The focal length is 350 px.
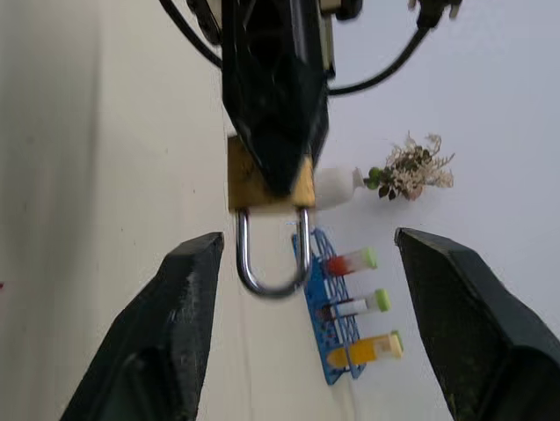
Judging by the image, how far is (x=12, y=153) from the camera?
0.173m

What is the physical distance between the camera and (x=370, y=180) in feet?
2.198

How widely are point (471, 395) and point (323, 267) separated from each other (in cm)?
56.9

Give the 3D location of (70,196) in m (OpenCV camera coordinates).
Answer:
(-0.123, -0.008, 0.200)

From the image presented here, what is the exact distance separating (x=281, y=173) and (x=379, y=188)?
695 mm

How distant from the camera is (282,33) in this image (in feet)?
0.283

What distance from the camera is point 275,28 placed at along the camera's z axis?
86 millimetres

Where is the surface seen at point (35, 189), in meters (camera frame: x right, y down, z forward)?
(-0.129, -0.011, 0.179)

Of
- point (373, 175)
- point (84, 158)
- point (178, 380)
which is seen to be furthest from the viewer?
point (373, 175)

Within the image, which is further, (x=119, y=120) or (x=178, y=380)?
(x=119, y=120)

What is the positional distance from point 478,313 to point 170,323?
0.057 metres

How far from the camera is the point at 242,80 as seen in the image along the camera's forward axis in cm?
8.8

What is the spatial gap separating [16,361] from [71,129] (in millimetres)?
138

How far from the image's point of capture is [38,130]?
193 mm

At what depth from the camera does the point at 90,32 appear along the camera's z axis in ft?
0.868

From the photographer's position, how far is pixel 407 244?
9.7 cm

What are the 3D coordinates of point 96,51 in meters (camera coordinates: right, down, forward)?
(-0.143, -0.123, 0.264)

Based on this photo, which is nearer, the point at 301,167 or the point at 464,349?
the point at 464,349

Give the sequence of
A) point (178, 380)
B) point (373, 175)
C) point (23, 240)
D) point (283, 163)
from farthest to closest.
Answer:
1. point (373, 175)
2. point (23, 240)
3. point (283, 163)
4. point (178, 380)

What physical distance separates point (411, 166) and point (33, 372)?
0.633 m

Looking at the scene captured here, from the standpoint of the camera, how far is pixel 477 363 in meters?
0.066

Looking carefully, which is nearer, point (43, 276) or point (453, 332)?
point (453, 332)
